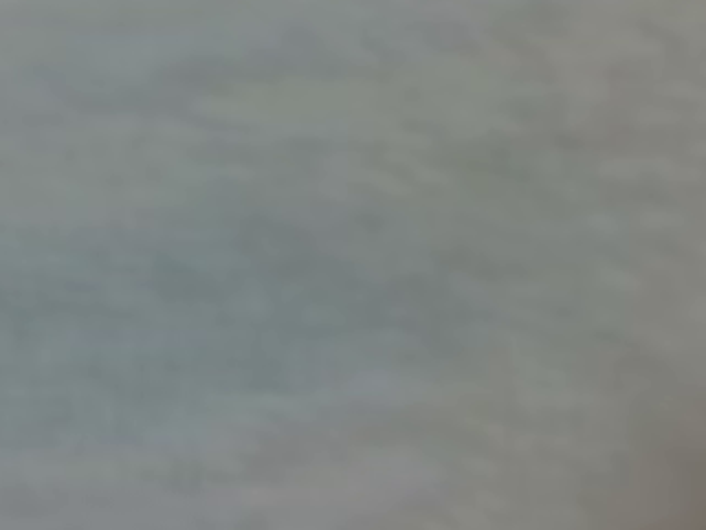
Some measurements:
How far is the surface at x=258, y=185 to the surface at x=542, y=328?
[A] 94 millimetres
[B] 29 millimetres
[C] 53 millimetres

A

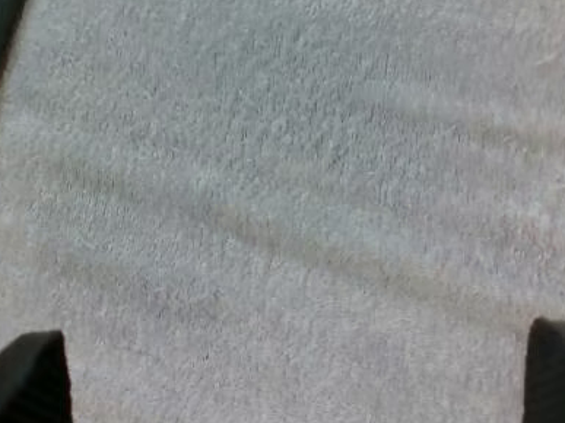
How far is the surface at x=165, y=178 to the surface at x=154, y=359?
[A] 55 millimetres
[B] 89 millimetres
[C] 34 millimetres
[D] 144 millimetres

B

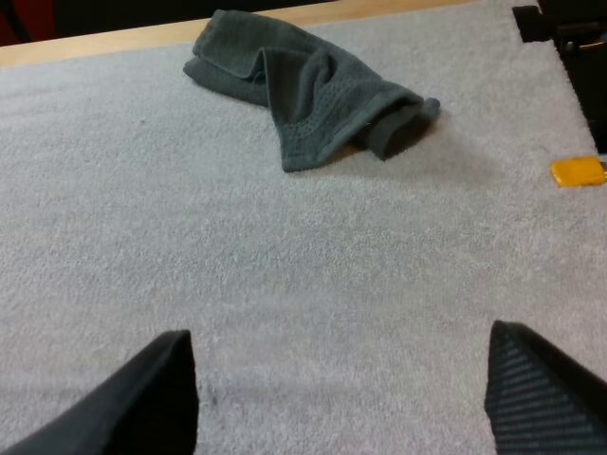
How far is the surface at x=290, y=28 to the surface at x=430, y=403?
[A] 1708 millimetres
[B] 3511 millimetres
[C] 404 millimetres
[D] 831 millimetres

C

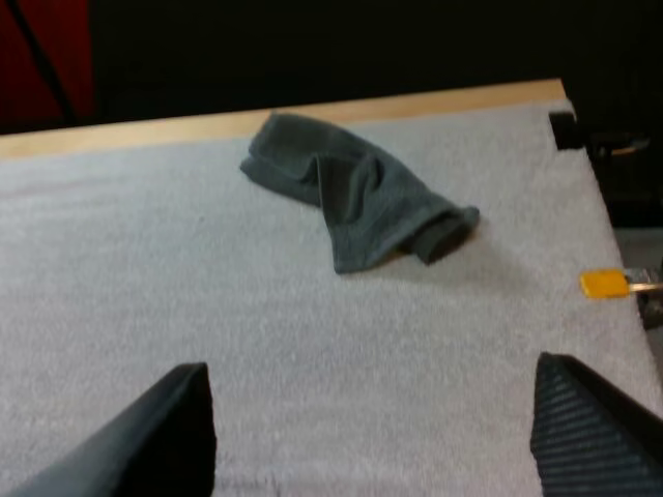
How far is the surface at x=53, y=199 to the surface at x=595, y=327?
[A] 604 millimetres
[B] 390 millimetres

A

